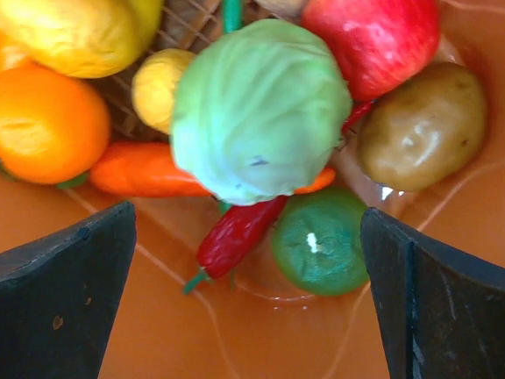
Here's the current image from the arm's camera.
Which object has less sideways clearance from the picture's left border, the pale yellow fruit at (x=158, y=75) or the red apple?
Answer:
the pale yellow fruit
If the image were cropped to keep only x < width / 2, would the pale yellow fruit at (x=158, y=75) be cut out?
Answer:
no
Someone facing the camera is told to glance toward the red apple. With 12 o'clock straight ahead, should they glance nearer 9 o'clock or 3 o'clock?
Answer:
9 o'clock
Suppose the gripper picks items starting from the bottom of the frame and working up. Which of the green fruit at (x=316, y=245) or the red apple does it pick second?
Answer:
the red apple
